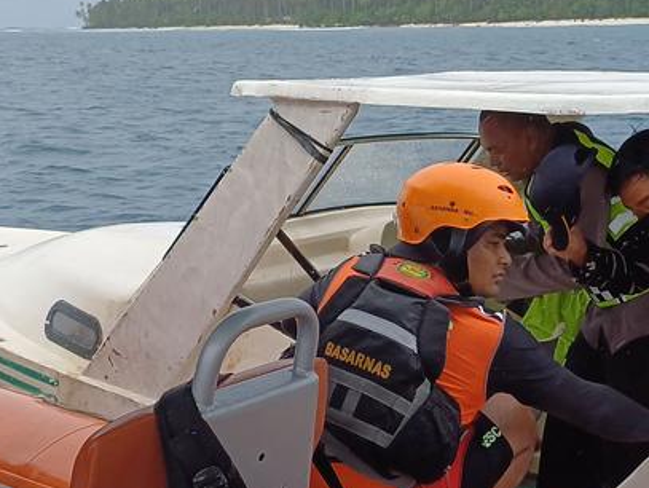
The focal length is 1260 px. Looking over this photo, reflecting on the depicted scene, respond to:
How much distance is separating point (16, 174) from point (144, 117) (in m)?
8.64

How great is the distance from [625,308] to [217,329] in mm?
1975

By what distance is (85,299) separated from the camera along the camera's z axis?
13.2 ft

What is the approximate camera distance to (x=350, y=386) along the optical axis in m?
2.50

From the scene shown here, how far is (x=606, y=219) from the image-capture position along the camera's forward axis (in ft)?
11.7

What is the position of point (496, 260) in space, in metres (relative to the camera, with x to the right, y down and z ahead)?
(0.36, 0.04, 2.64)

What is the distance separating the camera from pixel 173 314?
342 cm

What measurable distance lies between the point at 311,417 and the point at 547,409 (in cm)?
73

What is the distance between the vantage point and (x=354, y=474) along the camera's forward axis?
2591 millimetres

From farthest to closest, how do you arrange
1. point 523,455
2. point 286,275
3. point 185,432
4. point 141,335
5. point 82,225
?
point 82,225, point 286,275, point 141,335, point 523,455, point 185,432

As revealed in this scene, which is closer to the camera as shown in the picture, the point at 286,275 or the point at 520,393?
the point at 520,393

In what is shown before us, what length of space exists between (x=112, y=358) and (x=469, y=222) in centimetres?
140

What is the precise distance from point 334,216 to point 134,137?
18.1 metres

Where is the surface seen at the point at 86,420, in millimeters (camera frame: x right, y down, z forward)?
(-621, 461, 3291)

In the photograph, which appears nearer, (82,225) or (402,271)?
(402,271)

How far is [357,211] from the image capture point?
185 inches

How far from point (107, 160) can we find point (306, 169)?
1655 centimetres

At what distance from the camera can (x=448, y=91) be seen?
302 centimetres

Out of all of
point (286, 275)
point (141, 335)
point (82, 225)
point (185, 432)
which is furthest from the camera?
point (82, 225)

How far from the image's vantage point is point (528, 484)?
157 inches

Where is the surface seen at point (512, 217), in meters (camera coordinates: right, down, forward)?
(0.39, -0.05, 2.60)

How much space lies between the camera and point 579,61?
4111 cm

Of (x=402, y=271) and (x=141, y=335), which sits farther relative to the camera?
(x=141, y=335)
